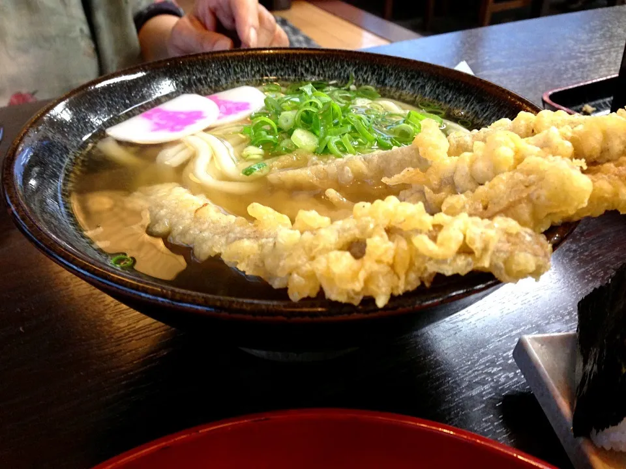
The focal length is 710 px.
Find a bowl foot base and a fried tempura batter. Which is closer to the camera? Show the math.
Bowl foot base: pixel (298, 355), depth ≈ 29.2 cm
Fried tempura batter: pixel (332, 246), depth ≈ 24.7 cm
Compare the depths: 24.7 < 29.2
Answer: fried tempura batter
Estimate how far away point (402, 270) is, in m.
0.24
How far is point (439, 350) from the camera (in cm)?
30.7
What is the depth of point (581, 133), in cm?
26.3
